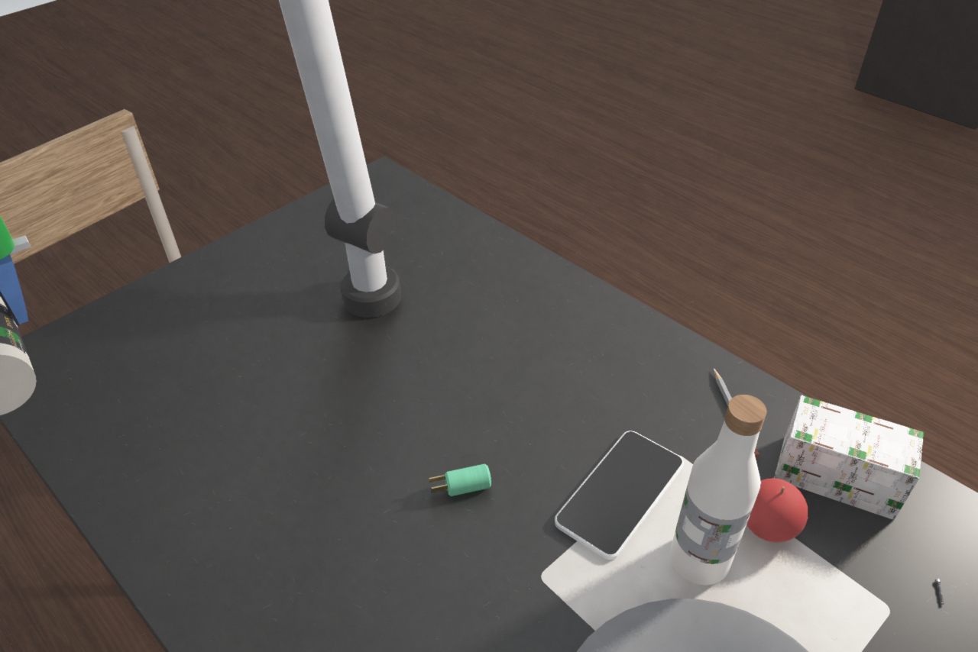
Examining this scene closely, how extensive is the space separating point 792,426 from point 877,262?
1933 mm

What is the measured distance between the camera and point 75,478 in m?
0.885

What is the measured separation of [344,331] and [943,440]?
65.22 inches

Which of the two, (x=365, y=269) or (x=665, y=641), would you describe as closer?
(x=665, y=641)

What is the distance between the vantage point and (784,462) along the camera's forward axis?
33.25 inches

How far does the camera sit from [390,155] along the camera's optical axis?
9.914 feet

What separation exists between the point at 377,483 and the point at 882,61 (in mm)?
3158

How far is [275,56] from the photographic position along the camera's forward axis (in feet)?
12.041

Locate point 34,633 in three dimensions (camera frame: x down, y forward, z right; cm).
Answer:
(64.5, 165.8, -95.3)

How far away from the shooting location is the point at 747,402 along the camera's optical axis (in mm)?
646

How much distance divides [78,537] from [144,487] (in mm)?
1148

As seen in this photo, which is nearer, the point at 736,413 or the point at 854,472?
the point at 736,413

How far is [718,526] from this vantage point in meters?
0.708

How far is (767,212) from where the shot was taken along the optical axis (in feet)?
8.896

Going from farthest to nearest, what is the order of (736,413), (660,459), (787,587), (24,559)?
(24,559) > (660,459) > (787,587) > (736,413)

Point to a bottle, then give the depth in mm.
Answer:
[720, 496], 683 mm

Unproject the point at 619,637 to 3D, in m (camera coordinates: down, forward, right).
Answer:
(0.286, 0.726, 0.120)

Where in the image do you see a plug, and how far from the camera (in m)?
(464,480), 0.844 m

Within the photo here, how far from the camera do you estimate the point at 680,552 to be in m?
0.769
